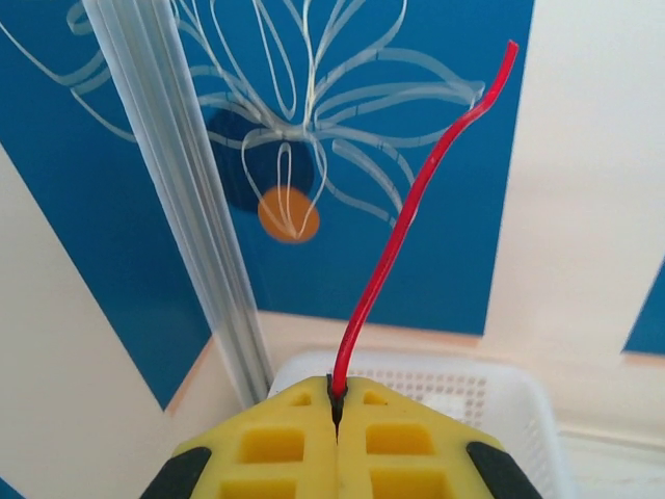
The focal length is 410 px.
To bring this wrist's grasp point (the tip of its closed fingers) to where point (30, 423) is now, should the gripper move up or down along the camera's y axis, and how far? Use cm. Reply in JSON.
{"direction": "down", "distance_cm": 7.2}

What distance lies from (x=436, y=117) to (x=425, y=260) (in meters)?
0.131

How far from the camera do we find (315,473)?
0.057 metres

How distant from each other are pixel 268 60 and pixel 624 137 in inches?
10.05

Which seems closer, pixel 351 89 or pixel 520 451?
pixel 351 89

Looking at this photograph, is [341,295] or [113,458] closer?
[113,458]

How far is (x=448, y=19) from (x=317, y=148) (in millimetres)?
132

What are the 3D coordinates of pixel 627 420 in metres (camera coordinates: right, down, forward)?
(0.310, 0.181, 0.427)

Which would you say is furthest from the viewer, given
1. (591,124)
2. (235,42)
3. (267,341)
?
(267,341)

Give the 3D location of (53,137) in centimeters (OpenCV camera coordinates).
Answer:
(-17.4, -6.9, 25.2)

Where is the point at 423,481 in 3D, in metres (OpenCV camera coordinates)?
(0.013, 0.034, 0.059)

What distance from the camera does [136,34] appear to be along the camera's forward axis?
0.947 ft

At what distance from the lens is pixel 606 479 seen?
40.7cm

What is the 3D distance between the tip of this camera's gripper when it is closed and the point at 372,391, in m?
0.013

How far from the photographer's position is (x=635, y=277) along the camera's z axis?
1.081 ft

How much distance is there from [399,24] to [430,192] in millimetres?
126

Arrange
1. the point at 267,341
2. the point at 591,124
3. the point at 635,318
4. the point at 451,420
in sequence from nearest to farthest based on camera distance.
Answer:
the point at 451,420 < the point at 591,124 < the point at 635,318 < the point at 267,341

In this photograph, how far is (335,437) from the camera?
0.218ft

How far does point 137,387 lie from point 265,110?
0.823ft

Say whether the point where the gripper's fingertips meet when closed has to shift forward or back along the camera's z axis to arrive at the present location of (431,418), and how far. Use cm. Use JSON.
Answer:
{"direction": "back", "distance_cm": 2.2}

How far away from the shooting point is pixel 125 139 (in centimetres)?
30.9

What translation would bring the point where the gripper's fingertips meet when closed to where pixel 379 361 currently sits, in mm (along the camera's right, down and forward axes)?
(48, 84, 338)

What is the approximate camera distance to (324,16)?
0.276 m

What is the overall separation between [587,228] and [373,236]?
17.1 centimetres

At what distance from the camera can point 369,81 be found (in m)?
0.294

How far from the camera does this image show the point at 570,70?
25.8cm

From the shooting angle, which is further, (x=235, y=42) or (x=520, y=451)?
(x=520, y=451)
